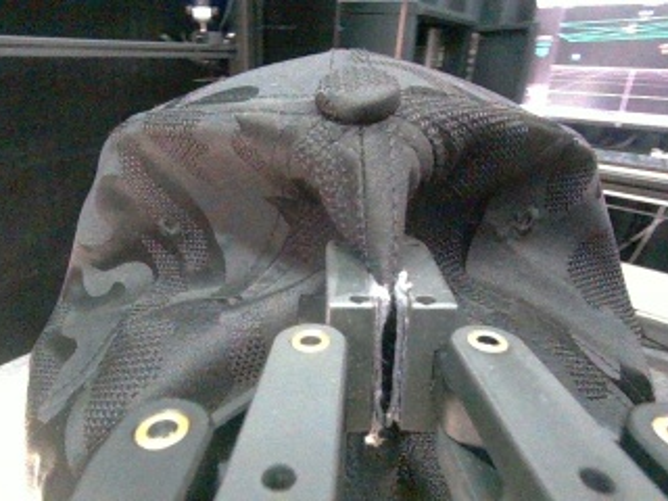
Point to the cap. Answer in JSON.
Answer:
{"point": [230, 241]}
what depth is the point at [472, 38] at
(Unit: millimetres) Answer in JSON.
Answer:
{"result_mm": 1838}
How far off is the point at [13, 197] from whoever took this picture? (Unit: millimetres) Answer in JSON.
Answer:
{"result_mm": 1161}
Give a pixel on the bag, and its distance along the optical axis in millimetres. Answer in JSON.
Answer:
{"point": null, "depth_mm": null}
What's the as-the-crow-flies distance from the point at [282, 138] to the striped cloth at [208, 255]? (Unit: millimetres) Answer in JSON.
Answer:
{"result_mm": null}
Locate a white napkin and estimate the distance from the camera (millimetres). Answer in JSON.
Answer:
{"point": null, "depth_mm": null}
